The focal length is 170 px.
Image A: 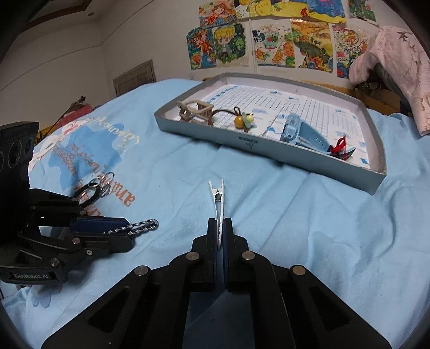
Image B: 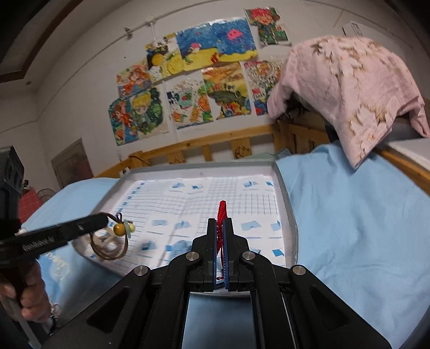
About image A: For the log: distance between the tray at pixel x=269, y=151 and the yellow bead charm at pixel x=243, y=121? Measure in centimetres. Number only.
7.7
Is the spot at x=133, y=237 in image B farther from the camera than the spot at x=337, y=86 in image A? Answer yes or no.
no
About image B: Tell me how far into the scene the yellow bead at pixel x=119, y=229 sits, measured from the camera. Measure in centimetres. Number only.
17.2
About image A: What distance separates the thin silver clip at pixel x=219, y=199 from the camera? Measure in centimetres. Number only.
13.8
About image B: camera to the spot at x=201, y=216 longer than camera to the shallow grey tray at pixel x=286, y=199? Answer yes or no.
yes
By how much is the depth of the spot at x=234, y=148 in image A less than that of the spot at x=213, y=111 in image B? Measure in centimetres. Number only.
80.6
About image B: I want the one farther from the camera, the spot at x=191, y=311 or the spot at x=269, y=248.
spot at x=269, y=248
